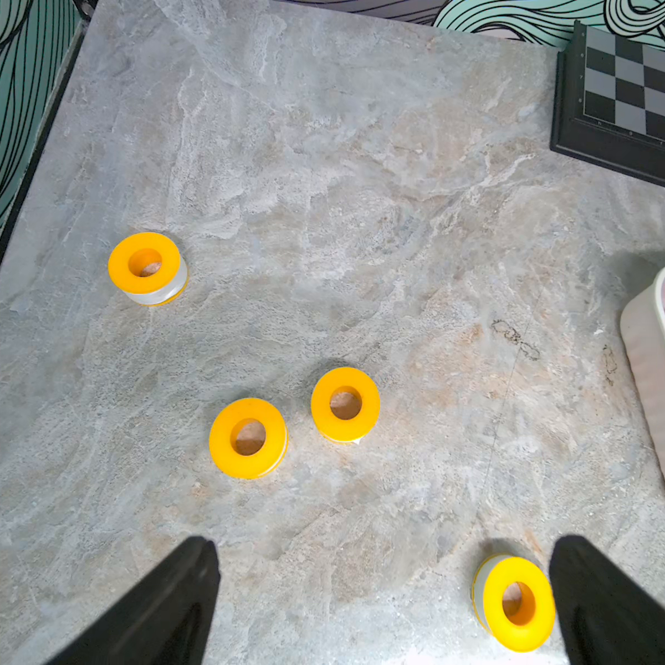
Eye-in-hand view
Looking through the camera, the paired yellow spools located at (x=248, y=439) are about 0.320 m away.
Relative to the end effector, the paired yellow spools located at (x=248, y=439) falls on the left.
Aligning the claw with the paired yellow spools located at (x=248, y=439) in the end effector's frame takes 0.117 m left and 0.130 m down.
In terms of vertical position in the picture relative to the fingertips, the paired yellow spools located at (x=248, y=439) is further up.
